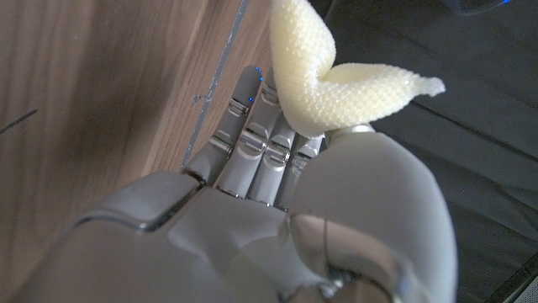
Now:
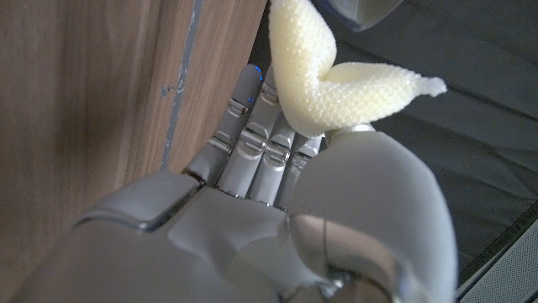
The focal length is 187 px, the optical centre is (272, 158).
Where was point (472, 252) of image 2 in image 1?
[483, 295]
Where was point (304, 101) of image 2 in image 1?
moved
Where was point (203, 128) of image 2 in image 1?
hidden
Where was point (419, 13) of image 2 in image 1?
[428, 54]
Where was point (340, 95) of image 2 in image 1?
moved
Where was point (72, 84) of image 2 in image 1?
[129, 81]
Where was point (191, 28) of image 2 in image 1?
[227, 46]
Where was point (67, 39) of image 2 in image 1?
[135, 43]
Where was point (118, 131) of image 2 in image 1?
[153, 130]
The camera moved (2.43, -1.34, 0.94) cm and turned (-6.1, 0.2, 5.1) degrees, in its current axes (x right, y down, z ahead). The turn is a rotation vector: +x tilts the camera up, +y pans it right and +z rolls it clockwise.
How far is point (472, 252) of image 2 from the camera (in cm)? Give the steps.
Match in image 1: (483, 295)
Lens distortion: small, but non-square pixels can throw off triangulation
Depth by eye ~ 53.3 cm
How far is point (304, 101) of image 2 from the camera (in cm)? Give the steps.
Match in image 1: it moved, so can't triangulate
Depth by eye ~ 7.3 cm
